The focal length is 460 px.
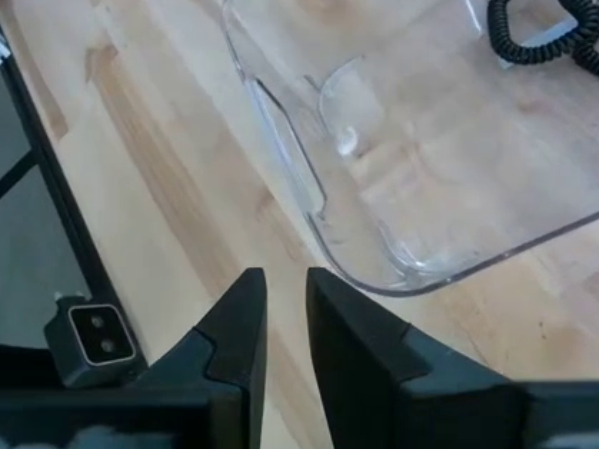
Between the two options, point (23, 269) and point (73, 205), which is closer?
point (73, 205)

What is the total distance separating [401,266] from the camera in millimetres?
274

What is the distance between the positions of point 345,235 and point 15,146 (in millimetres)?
1762

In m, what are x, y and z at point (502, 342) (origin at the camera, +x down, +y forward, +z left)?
(0.060, 0.251, -0.103)

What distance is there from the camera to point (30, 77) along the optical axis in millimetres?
409

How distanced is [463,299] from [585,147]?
0.099 meters

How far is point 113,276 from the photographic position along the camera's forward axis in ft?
1.110

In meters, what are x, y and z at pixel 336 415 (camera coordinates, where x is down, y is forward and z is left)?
(0.034, 0.085, -0.006)

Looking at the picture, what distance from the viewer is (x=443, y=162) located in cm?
27.6

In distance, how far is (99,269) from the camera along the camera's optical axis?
342 mm

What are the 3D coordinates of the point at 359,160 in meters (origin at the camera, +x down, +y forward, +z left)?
(-0.039, 0.292, -0.036)

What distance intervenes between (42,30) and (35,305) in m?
1.309

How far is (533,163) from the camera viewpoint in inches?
10.25

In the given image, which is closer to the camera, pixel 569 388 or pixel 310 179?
pixel 569 388

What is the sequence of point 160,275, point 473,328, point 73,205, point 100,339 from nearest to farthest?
point 473,328
point 100,339
point 160,275
point 73,205

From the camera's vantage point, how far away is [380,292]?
275 mm

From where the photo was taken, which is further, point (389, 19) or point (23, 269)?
point (23, 269)

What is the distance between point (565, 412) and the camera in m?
0.038

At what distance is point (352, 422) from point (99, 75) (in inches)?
15.20

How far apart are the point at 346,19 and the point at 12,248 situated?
163.9cm

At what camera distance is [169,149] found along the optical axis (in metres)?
0.341

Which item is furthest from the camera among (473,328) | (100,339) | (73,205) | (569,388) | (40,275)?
(40,275)

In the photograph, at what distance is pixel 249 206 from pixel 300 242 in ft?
0.145
